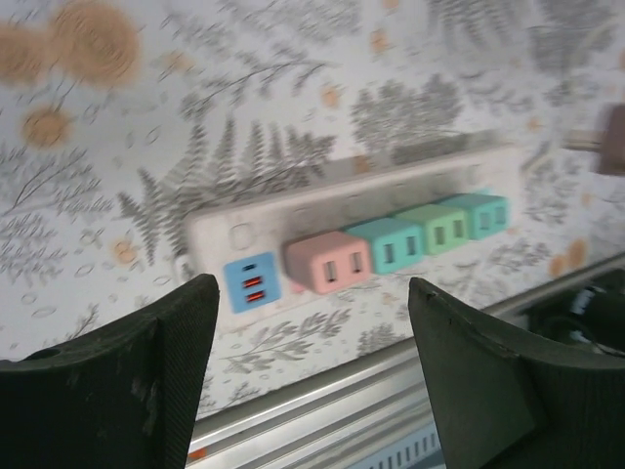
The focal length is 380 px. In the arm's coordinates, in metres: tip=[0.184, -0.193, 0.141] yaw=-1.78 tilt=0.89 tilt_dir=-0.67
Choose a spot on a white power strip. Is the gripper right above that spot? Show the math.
White power strip: pixel (237, 232)
Going straight down, the gripper lands at: (235, 250)
Error right in the picture ≈ 0.002 m
Error up in the picture ≈ 0.012 m
Picture right, in the arm's axes = (cos(yaw), sin(yaw)) = (cos(-1.78), sin(-1.78)) = (-0.208, -0.978)
Picture up, in the arm's axes = (-sin(yaw), cos(yaw)) = (0.978, -0.208)
Move = error right · picture right + error up · picture up = 0.002 · (-0.208, -0.978) + 0.012 · (0.978, -0.208) = (0.011, -0.004) m
Goal = tip + move = (0.184, -0.193) + (0.011, -0.004) = (0.195, -0.197) m
Distance to move = √(0.011² + (-0.004)²) = 0.012 m
Lined up (within 0.02 m)? 0.012 < 0.02, so yes
